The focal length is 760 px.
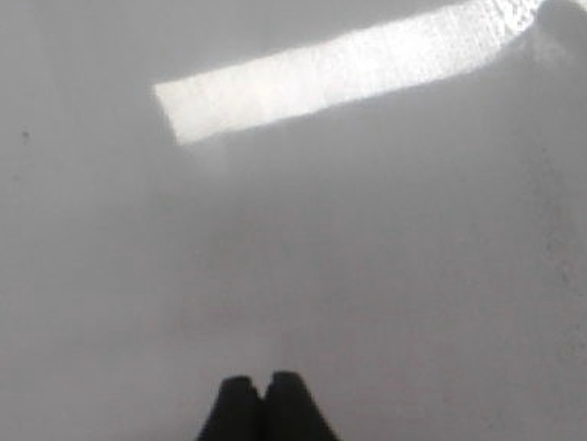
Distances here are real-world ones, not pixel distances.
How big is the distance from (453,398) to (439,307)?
0.022 meters

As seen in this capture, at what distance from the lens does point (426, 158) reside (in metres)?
0.184

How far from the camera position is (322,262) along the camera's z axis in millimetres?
185

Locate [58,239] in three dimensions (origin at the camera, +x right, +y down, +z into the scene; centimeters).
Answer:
(-6.2, 0.5, 19.6)

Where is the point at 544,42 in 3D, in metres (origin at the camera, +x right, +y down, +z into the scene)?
(0.060, -0.043, 0.185)

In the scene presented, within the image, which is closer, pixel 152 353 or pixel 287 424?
pixel 287 424

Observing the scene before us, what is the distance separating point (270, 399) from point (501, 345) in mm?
91

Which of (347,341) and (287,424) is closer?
(287,424)

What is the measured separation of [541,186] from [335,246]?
0.050m

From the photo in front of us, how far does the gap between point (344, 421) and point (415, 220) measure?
5.1 centimetres

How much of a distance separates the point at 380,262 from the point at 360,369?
2.6cm

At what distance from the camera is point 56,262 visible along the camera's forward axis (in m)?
0.195

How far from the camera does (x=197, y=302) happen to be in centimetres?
18.9

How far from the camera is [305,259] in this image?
0.186 m

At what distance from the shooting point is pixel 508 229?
17.9cm

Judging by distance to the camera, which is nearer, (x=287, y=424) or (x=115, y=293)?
(x=287, y=424)

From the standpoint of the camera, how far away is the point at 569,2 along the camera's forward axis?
18.7cm

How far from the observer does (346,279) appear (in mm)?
184

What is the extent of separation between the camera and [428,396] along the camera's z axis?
0.180 metres

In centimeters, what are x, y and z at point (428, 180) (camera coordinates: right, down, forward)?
(3.2, -1.0, 18.3)

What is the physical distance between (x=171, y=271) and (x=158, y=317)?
0.48 inches
